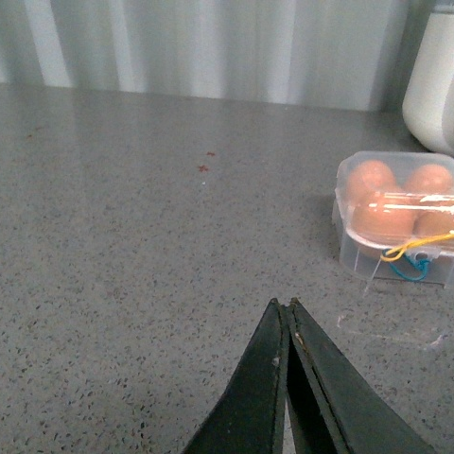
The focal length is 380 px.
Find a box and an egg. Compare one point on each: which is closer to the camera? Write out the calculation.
Box: pixel (413, 219), depth ≈ 25.2 cm
Egg: pixel (430, 179), depth ≈ 29.1 cm
Comparison: 25.2 < 29.1
Closer: box
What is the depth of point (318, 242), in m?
0.31
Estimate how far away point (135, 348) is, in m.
0.21
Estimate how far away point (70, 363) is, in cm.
20.0
